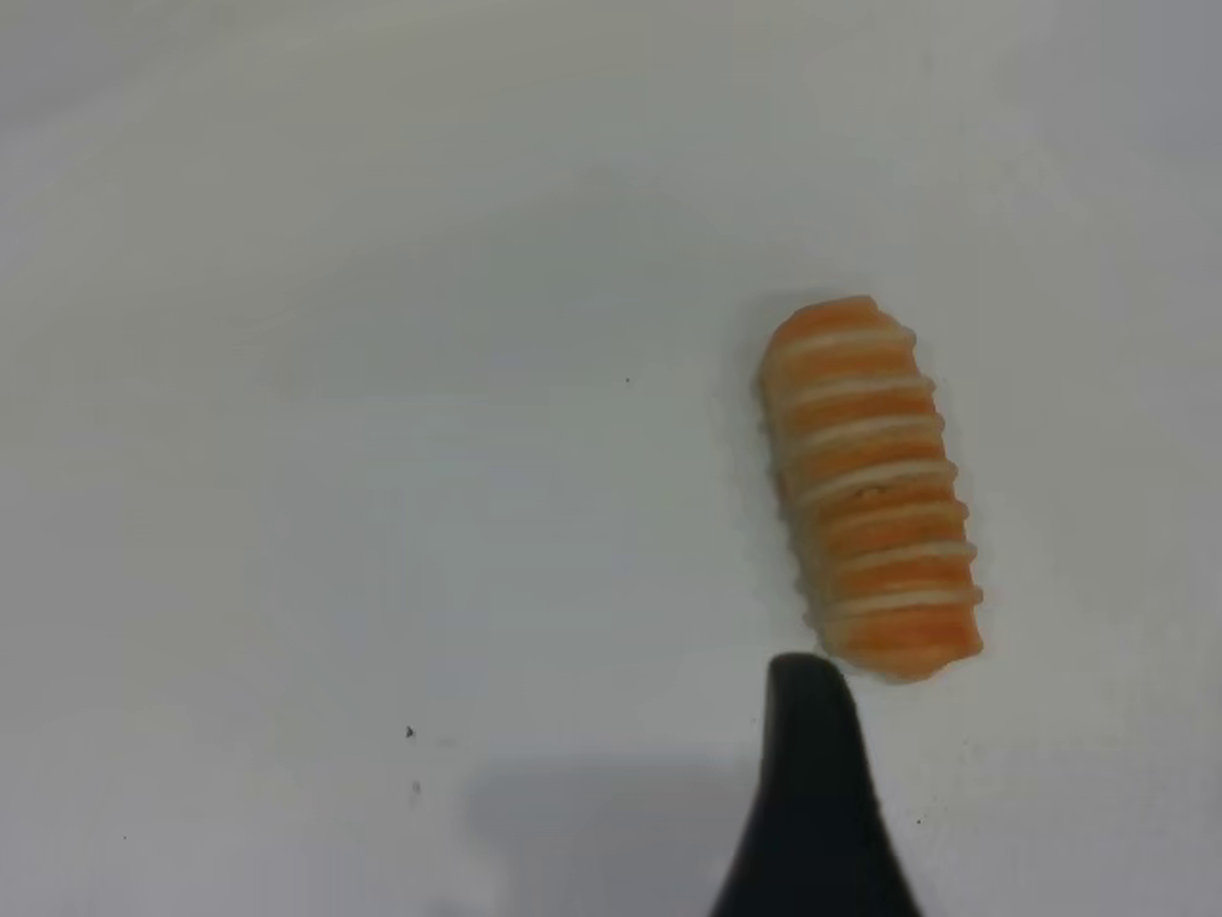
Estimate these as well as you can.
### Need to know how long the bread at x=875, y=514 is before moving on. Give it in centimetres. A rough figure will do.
Approximately 15 cm.

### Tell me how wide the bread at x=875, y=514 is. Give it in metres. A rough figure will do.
Approximately 0.06 m.

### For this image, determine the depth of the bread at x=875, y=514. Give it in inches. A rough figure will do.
Approximately 17 in.

